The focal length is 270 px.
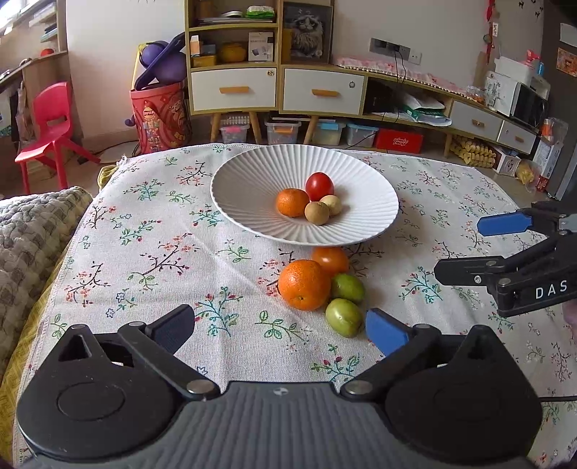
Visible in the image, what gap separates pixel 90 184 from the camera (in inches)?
38.60

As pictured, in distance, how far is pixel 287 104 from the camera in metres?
1.048

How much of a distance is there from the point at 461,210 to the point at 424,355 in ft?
1.260

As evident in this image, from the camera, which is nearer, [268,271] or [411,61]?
[268,271]

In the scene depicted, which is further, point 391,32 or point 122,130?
point 122,130

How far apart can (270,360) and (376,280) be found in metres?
0.126

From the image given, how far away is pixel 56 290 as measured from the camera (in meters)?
0.201

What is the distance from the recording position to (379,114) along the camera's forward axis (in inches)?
43.85

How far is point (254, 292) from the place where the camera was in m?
0.228

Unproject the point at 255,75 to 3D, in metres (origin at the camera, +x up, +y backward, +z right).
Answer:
(0.703, -0.942, -0.102)

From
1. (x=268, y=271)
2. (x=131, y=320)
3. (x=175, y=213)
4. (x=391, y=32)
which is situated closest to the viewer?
(x=131, y=320)

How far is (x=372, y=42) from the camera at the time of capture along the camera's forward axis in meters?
1.047

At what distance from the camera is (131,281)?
225 mm

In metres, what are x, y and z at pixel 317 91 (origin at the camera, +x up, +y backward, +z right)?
(0.665, -1.010, 0.157)

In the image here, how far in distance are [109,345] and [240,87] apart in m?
1.137

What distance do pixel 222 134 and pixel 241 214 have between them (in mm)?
1070

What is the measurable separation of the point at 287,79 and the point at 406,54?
2.573ft

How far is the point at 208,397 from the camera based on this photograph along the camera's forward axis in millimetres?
58

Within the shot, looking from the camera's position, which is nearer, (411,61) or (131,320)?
(131,320)

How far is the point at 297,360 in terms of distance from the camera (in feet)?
0.608

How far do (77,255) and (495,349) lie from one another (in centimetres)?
34.5

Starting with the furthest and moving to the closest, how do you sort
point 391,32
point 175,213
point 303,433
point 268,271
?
point 391,32, point 175,213, point 268,271, point 303,433

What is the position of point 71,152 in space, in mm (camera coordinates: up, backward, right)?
(551, -1139, -1218)
